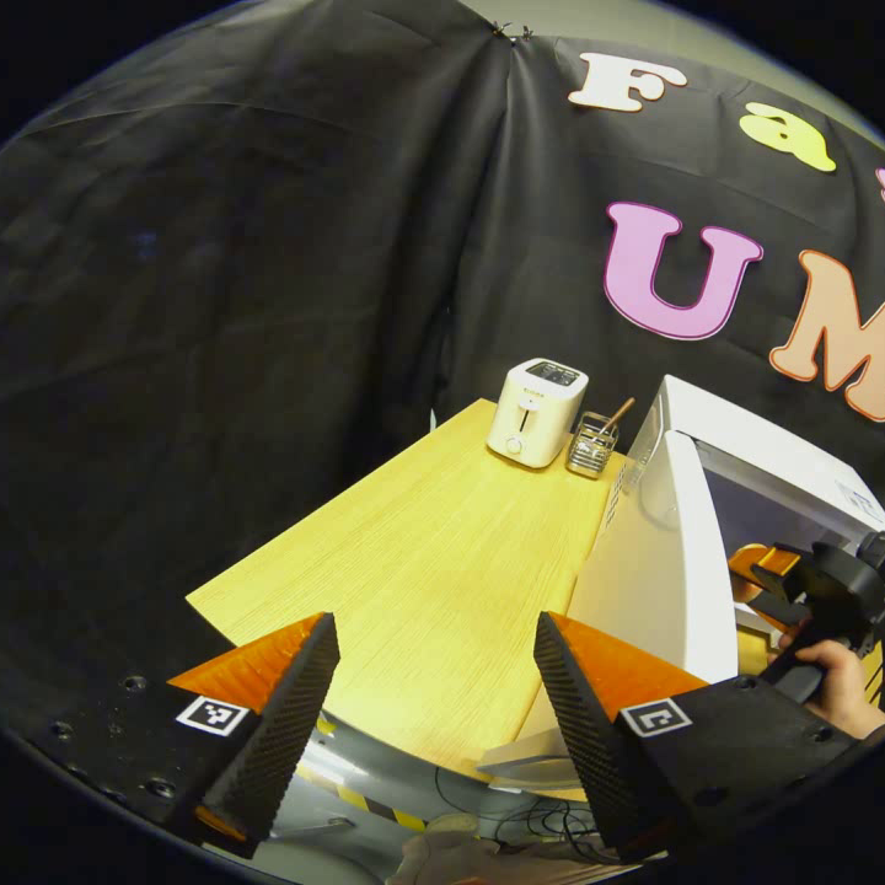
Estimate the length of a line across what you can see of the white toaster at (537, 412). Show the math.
Physical span ≈ 13.8 cm
Edge pixels: (499, 398), (571, 425)
Span in pixels = √((571 − 499)² + (425 − 398)²) = 77 px
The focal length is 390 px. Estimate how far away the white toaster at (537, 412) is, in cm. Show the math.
Distance from the camera = focal length × physical span / span in pixels = 390 × 13.8 / 77 = 69.9 cm
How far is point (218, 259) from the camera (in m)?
0.378
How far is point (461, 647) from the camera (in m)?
0.354
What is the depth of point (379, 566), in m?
0.432
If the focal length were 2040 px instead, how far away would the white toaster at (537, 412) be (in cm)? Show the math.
Distance from the camera = focal length × physical span / span in pixels = 2040 × 13.8 / 77 = 365.6 cm
